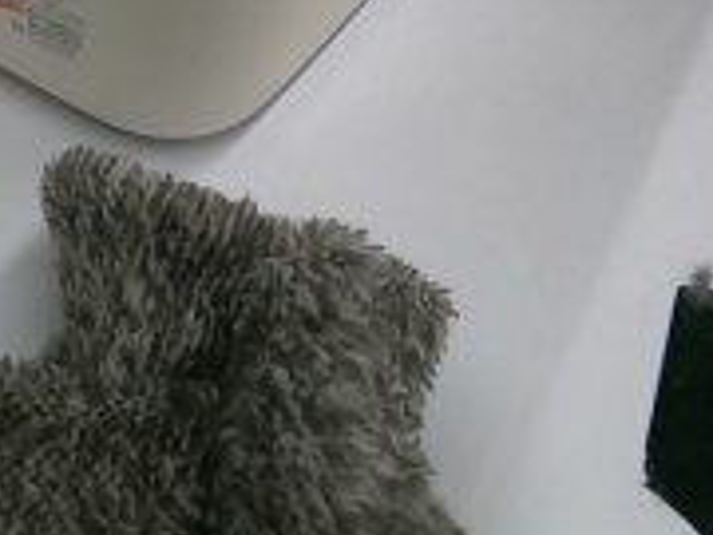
> Is the mitten at pixel (x=200, y=505) less than 60 millimetres away from where the picture was taken?
Nope.
> So how far is the spot at pixel (x=306, y=453) from the mitten at pixel (x=200, y=505), in mm?
25
> How far apart are the spot at pixel (x=390, y=136) and the spot at pixel (x=413, y=374) in real space, point to point, in mm?
101
> Please determine how far apart the spot at pixel (x=675, y=164) and the spot at pixel (x=291, y=338) are. (in mm)
184
> 46 millimetres: is the spot at pixel (x=306, y=453) farther than that from the camera?
Yep.
